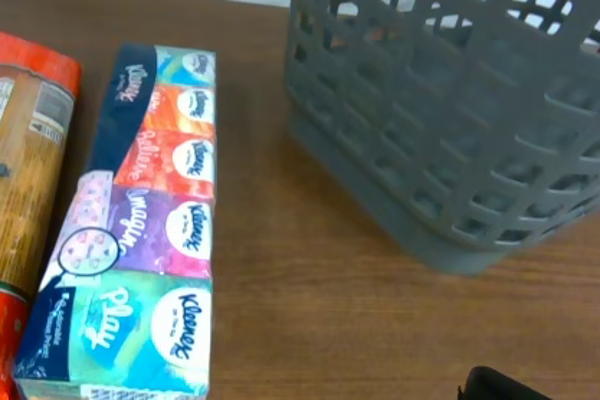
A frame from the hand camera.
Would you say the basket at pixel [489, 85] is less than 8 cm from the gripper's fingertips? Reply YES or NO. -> NO
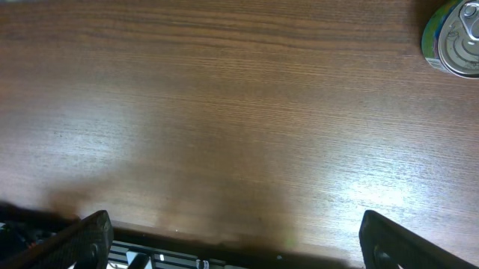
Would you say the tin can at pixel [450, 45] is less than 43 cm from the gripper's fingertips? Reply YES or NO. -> YES
